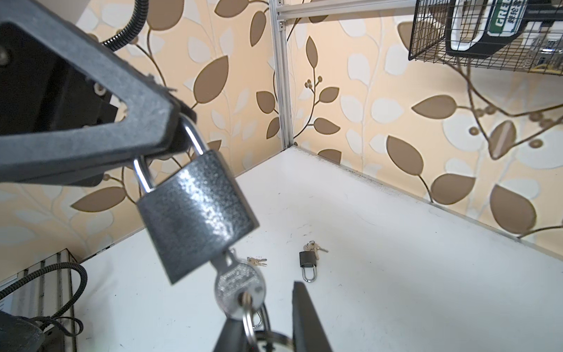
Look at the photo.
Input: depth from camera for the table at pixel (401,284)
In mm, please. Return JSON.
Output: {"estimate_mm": 437}
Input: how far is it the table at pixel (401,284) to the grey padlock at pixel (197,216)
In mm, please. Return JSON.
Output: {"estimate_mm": 468}
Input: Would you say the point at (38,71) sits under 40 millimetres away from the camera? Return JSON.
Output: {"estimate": false}
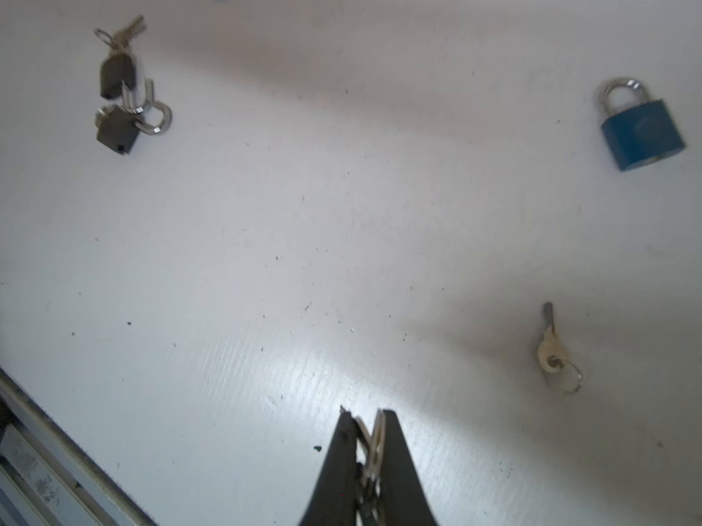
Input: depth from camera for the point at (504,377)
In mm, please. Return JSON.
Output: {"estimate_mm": 149}
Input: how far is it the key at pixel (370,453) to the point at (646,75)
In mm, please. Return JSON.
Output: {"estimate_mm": 206}
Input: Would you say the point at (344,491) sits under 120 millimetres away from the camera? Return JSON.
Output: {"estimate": true}
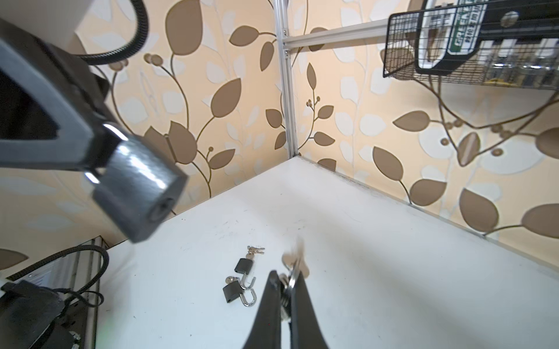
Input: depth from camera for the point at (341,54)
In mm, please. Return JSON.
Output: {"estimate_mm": 589}
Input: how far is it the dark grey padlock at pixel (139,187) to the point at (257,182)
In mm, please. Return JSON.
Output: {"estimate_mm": 664}
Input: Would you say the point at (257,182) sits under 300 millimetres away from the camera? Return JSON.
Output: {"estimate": false}
